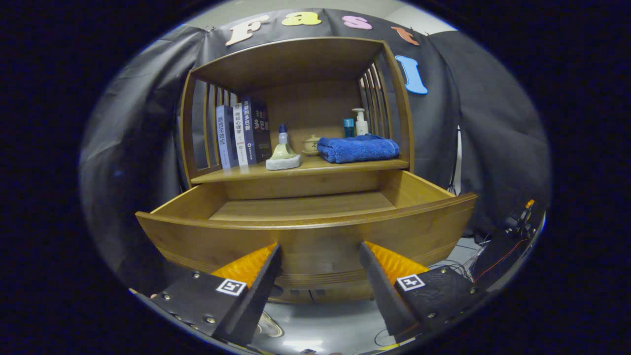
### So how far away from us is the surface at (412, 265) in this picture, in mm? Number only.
88

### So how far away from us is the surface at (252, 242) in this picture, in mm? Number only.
136

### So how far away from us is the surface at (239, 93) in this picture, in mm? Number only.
537

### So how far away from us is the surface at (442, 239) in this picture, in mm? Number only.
150

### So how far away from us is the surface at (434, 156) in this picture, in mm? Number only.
706

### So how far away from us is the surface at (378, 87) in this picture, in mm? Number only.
387

